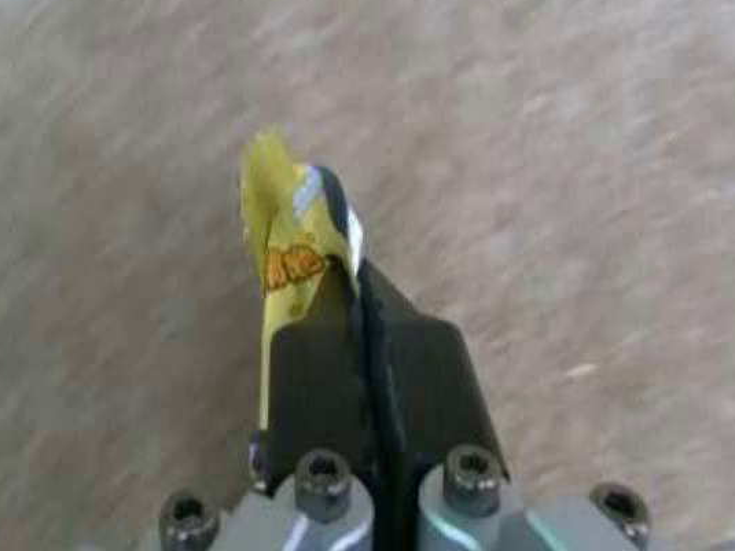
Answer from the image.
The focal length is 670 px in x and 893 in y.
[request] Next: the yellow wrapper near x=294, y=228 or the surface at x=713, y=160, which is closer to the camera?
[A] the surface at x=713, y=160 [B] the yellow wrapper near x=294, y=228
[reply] [B] the yellow wrapper near x=294, y=228
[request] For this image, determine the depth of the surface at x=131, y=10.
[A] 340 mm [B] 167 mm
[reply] [B] 167 mm
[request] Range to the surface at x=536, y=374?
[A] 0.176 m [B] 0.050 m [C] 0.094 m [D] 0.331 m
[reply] [A] 0.176 m
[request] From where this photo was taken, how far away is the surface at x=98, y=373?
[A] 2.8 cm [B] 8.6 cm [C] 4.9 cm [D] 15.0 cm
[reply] [D] 15.0 cm
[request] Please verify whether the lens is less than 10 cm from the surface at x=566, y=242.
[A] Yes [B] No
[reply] [B] No
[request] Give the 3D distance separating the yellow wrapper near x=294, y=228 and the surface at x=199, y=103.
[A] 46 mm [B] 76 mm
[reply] [A] 46 mm
